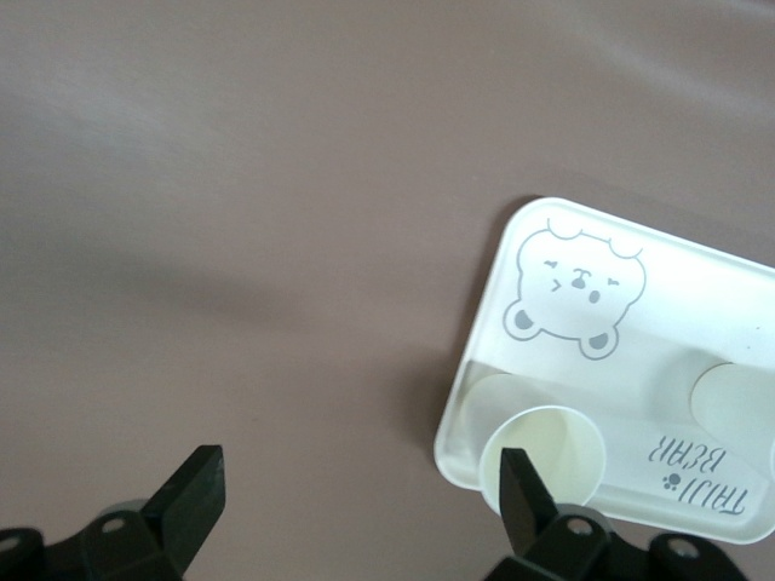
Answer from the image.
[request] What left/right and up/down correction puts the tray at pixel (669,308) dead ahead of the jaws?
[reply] 220 millimetres to the right / 36 millimetres up
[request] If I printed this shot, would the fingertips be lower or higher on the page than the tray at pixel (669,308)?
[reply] lower
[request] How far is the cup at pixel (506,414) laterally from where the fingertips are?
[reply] 77 millimetres to the right
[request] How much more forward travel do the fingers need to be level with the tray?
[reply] 193 millimetres
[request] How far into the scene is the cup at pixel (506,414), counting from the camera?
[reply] 271 millimetres
